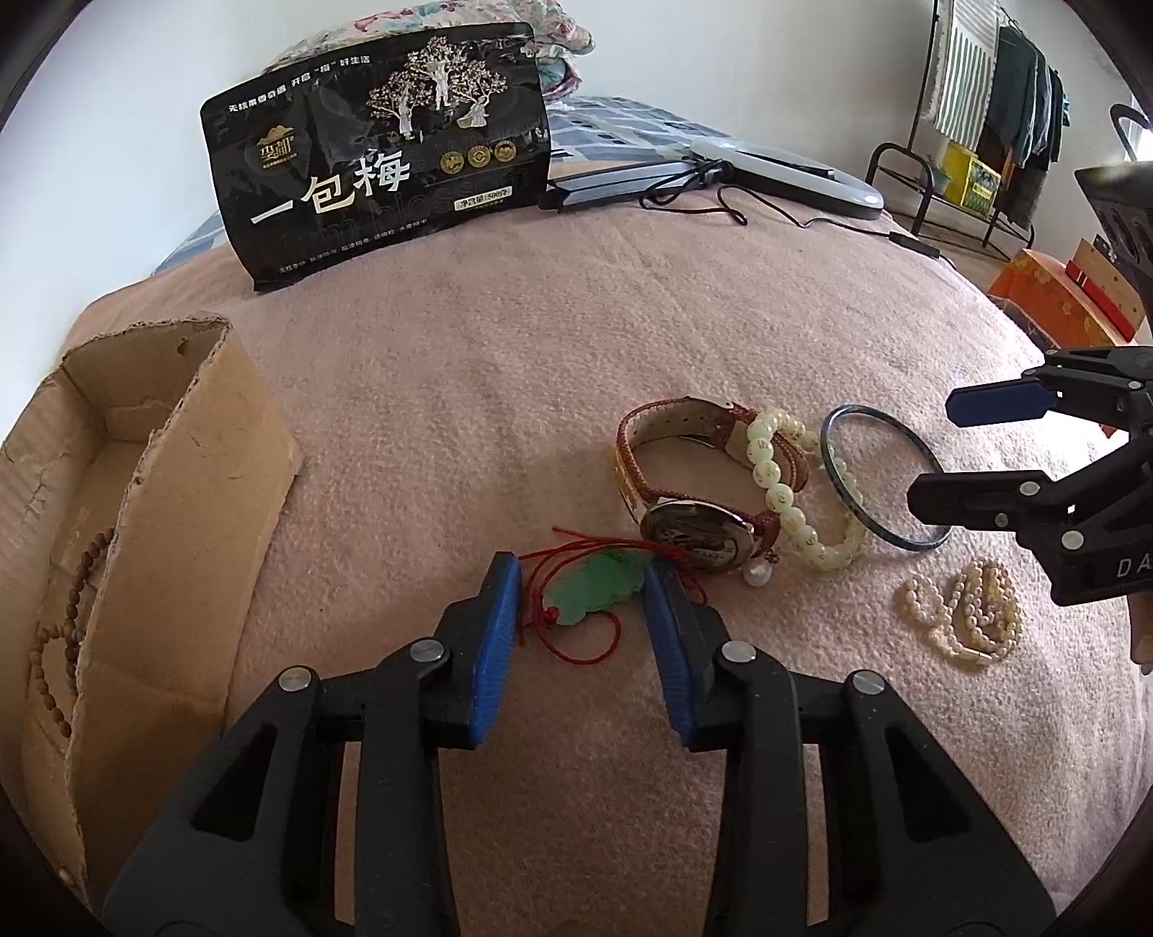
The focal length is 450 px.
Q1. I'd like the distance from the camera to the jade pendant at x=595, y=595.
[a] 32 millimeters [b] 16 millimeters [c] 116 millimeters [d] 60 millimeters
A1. [c]

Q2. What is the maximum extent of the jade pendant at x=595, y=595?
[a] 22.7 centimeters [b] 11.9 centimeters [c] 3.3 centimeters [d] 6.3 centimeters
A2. [c]

